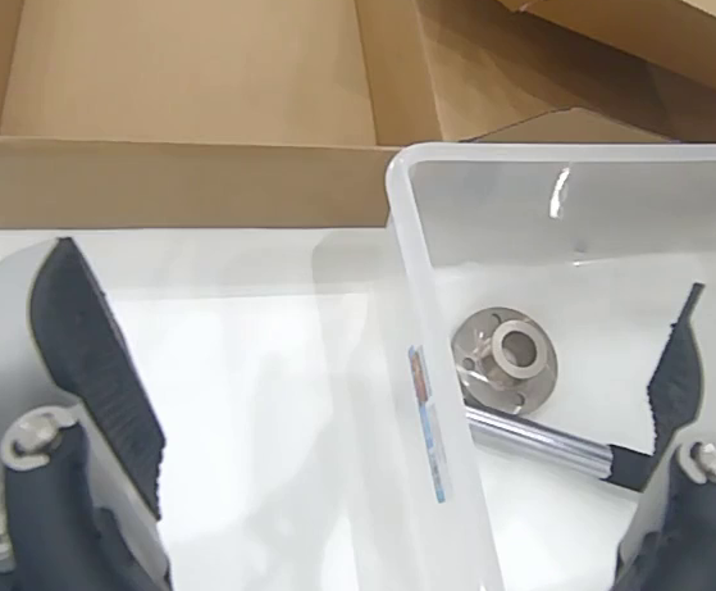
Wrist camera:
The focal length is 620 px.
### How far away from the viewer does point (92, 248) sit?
30.6 cm.

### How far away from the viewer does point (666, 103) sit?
35.9 cm.

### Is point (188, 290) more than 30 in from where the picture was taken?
Nope.

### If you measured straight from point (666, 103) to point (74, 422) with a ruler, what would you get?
37.7 cm.

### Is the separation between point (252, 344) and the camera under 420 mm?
Yep.

